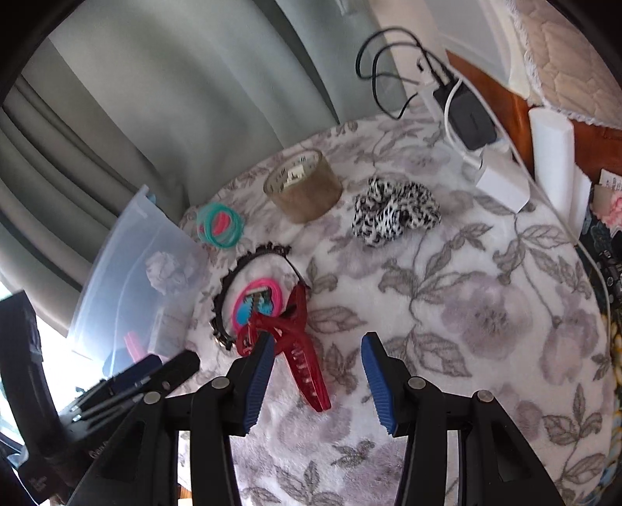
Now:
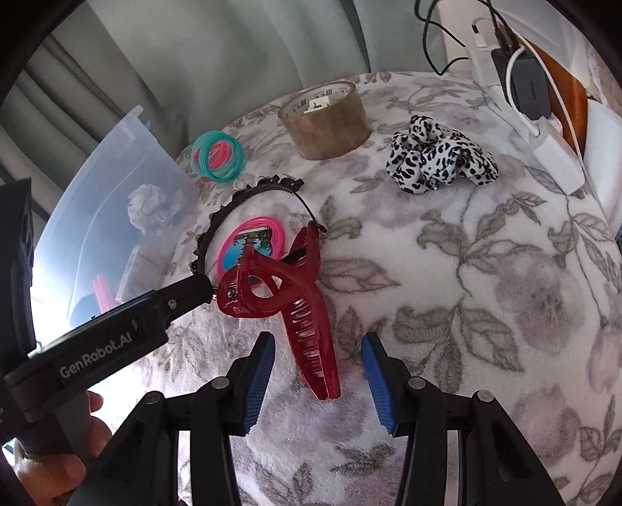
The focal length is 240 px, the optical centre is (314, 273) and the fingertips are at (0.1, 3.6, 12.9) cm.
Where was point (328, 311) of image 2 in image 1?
[316, 348]
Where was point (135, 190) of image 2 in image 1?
[152, 258]
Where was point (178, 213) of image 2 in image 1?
[192, 275]
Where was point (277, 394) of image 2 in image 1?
[288, 412]
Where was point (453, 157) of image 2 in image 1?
[396, 218]
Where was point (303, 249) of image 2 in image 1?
[295, 305]
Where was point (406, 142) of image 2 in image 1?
[365, 205]
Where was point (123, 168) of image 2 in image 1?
[140, 242]
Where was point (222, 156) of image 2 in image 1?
[223, 225]
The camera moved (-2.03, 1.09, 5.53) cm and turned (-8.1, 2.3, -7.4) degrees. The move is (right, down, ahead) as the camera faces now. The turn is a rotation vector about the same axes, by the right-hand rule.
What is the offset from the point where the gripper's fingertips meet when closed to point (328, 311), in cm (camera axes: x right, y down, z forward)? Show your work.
Match in image 1: (316, 348)
Lens distortion: small
With the camera's turn undone = (316, 348) rotated by (8.1, -2.3, 7.4) degrees = (299, 311)
Disparity in x = 299 − 328 = -29 px
Pixels from centre = 299 − 314 = -15 px
Depth = (focal length × move right − pixels from centre × move ahead) ÷ disparity = (240 × (-2.03) − (-15) × 5.53) ÷ (-29) = (-487.2 − (-82.95)) ÷ (-29) = -404.25 ÷ (-29) = 13.9 cm
Right of the camera = (x − centre x) × depth ÷ focal length = (328 − 314) × 13.9 ÷ 240 = 0.8 cm
Down from the camera = (y − centre y) × depth ÷ focal length = (311 − 273) × 13.9 ÷ 240 = 2.2 cm
From the fingertips = (right, down, depth) − fingertips = (0.8, 2.2, 13.9) − (0.1, 3.6, 12.9) = (0.7, -1.4, 1.0) cm
If I closed now, would that point be between the fingertips? maybe
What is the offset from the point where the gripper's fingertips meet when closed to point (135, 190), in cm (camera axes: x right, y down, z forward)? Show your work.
Match in image 1: (152, 258)
Lens distortion: too large to triangulate
Depth by eye ≈ 20.4 cm
Right of the camera ≈ -20.4 cm
Down from the camera ≈ -9.5 cm
From the fingertips = (right, down, depth) − fingertips = (-20.4, -9.5, 20.4) − (0.1, 3.6, 12.9) = (-20.5, -13.1, 7.5) cm
If I closed now, would that point be between the fingertips? no
